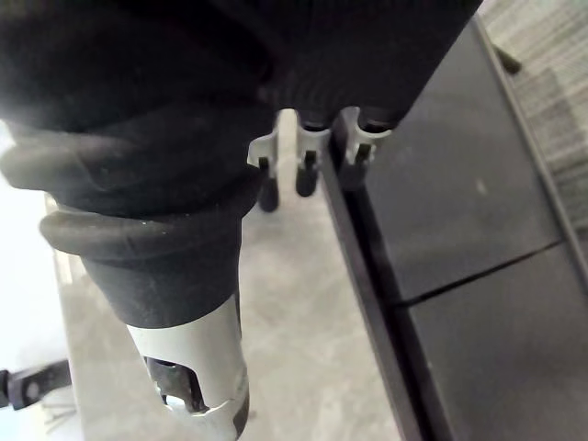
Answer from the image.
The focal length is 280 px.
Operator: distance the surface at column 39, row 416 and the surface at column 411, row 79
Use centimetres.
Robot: 65.1
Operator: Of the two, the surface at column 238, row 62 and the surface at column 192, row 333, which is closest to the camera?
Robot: surface at column 238, row 62
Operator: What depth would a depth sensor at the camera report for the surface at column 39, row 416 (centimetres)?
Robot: 43.4
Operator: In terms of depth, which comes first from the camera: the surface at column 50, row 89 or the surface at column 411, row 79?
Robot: surface at column 50, row 89
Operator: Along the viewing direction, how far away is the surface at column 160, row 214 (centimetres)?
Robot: 5.3
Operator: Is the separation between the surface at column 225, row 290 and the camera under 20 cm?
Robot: Yes
